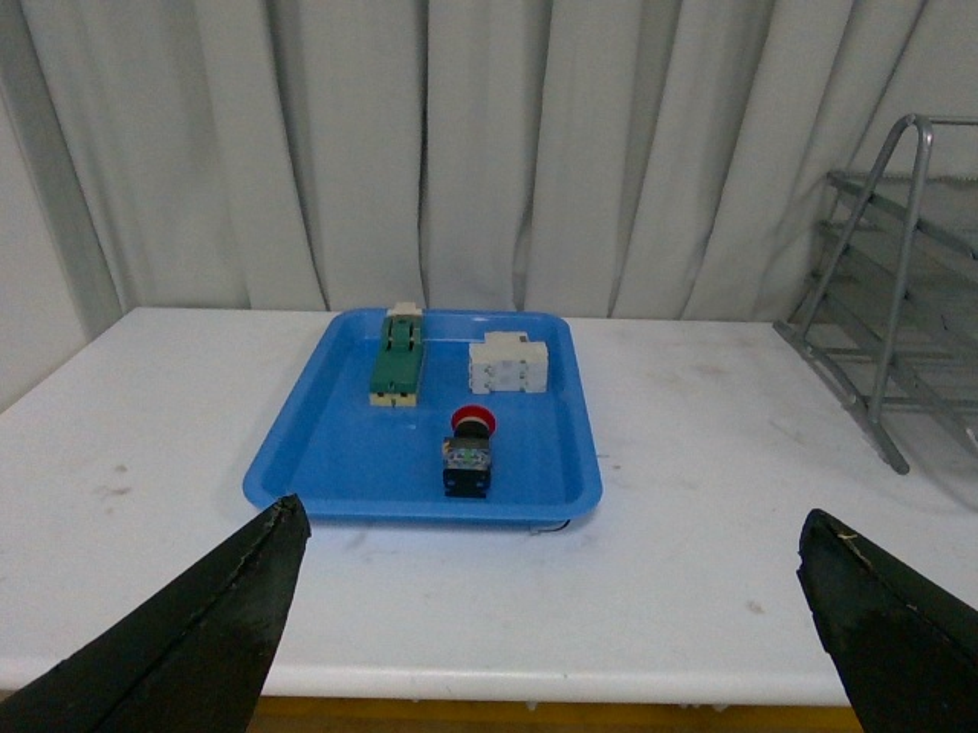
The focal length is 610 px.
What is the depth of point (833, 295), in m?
0.64
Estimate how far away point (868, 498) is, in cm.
49.2
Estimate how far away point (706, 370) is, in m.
0.66
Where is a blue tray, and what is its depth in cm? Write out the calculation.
Position in the image: (338, 443)
Edge pixels: (282, 409), (589, 424)
Apparent size = sqrt((589 - 282)^2 + (424 - 409)^2) = 307 px
True size: about 26.4 cm
Distance from the camera = focal length * true size / apparent size = 610 * 26.4 / 307 = 52.5 cm
